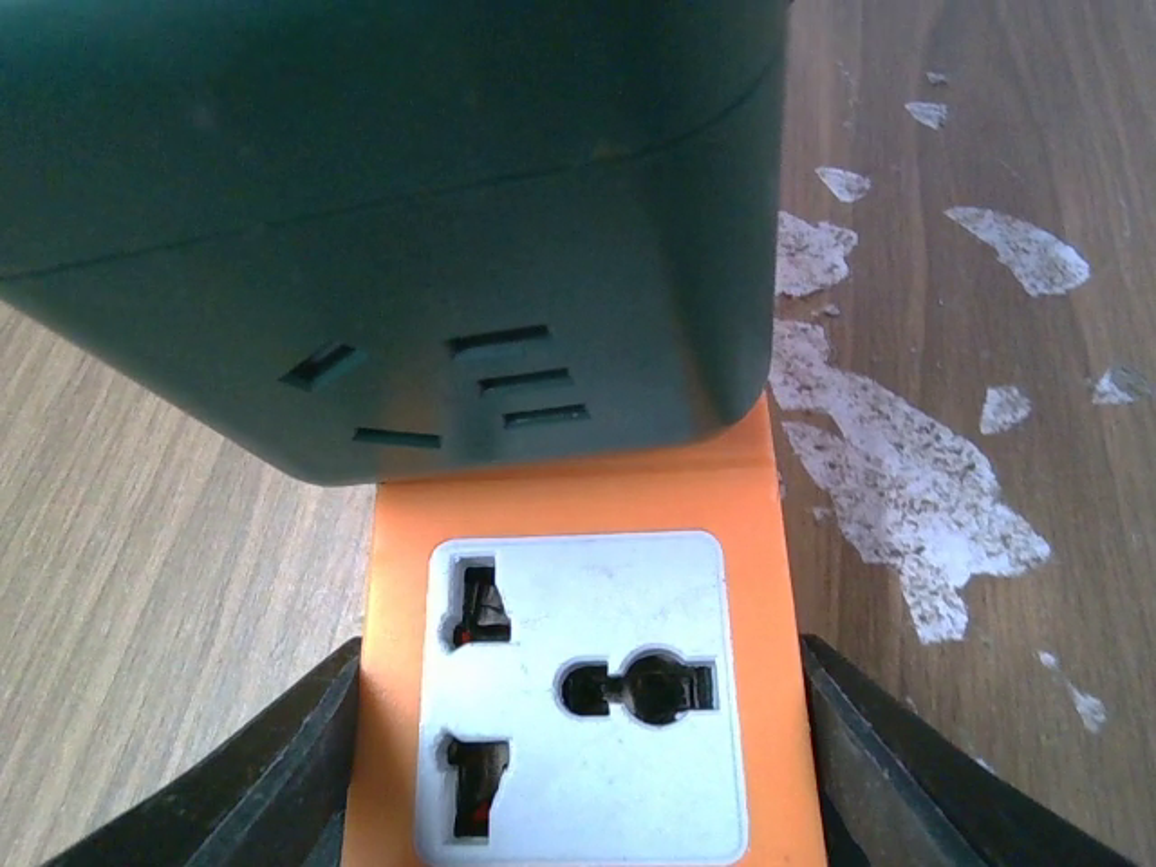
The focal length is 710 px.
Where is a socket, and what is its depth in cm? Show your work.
Location: (580, 723)
Edges: (421, 700), (736, 696)
Apparent size = sqrt((736 - 421)**2 + (700 - 696)**2) = 315 px
True size ~ 3.3 cm
Distance from the camera = focal length * true size / apparent size = 710 * 3.3 / 315 = 7.4 cm
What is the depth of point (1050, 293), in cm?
12.7
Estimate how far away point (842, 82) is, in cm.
15.8
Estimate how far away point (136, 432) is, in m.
0.140
